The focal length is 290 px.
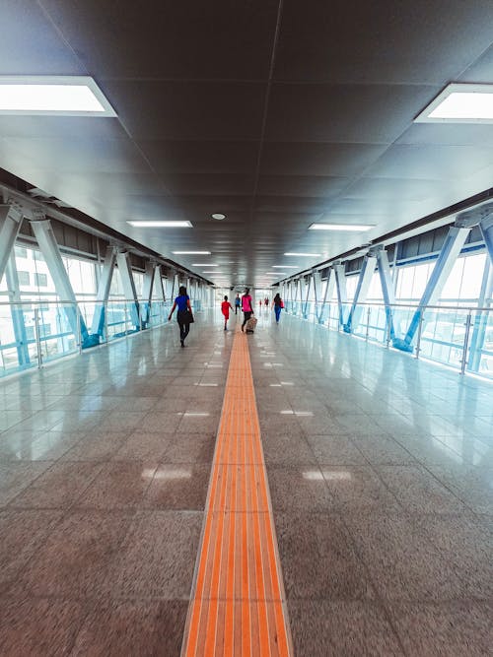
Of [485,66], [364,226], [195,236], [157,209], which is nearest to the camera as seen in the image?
[485,66]

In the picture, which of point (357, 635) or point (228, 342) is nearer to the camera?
point (357, 635)

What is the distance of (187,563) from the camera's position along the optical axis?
5.09ft

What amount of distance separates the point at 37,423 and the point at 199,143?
3874 millimetres

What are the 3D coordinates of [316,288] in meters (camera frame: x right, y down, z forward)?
(5.34, -3.11, 21.92)

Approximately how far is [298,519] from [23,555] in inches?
63.9

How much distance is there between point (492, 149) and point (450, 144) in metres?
0.62

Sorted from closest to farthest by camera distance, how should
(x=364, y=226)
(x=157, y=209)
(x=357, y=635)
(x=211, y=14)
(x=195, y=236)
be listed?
(x=357, y=635) → (x=211, y=14) → (x=157, y=209) → (x=364, y=226) → (x=195, y=236)

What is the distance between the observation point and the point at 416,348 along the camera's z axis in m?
7.27

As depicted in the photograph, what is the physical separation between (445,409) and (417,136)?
139 inches

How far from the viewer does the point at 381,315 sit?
9.09 m

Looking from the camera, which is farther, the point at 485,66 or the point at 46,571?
the point at 485,66

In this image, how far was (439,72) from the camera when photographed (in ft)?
7.90

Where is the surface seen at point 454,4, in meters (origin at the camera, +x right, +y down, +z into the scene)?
(1.36, -2.13, 1.87)

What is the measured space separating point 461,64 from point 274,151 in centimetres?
196

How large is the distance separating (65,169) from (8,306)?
2547mm

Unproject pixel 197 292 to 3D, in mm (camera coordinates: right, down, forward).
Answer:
(-6083, -4547, 35562)

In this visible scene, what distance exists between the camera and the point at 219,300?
69.6 m

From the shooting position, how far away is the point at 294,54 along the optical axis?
7.35 feet

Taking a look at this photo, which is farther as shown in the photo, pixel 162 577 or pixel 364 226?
pixel 364 226

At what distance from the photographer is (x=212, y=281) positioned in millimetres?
34219

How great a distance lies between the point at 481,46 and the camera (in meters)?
2.18

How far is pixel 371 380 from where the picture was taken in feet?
17.3
